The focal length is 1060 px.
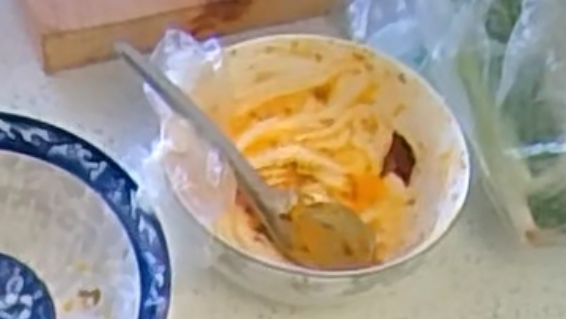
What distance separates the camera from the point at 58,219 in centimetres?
54.2

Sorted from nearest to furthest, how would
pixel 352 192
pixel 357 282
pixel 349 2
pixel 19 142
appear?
1. pixel 357 282
2. pixel 19 142
3. pixel 352 192
4. pixel 349 2

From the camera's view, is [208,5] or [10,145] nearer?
[10,145]

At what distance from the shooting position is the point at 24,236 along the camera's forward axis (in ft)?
1.787

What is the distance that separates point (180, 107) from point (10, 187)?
99 mm

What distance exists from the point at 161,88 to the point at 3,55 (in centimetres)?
16.1

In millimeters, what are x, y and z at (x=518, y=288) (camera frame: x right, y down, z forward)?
(129, 71, 582)

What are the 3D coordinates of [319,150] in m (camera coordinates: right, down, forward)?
(0.021, -0.005, 0.615)

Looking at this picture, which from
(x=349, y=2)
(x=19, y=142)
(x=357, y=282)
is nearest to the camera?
(x=357, y=282)

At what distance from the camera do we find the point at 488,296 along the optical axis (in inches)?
22.79

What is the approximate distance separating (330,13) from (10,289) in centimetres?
27.3

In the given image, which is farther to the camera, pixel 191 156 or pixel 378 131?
pixel 378 131

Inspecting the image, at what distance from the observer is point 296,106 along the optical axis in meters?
0.606

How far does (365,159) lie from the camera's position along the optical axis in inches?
23.91

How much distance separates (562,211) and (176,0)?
267mm

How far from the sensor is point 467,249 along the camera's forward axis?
1.943ft

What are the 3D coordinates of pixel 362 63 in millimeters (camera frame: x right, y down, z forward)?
(44, -53, 582)

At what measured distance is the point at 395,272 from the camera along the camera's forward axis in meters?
0.496

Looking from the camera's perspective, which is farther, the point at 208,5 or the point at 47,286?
the point at 208,5

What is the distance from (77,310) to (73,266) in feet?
0.078

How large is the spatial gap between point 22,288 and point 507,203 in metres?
0.253

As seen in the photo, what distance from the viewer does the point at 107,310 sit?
1.671 feet

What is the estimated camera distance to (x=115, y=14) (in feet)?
2.105
